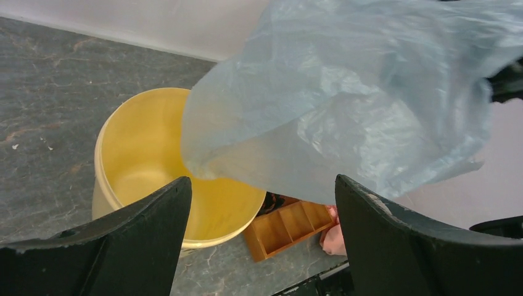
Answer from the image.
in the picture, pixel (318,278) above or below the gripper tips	below
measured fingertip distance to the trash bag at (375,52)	0.15 metres
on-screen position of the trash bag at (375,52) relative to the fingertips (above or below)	above
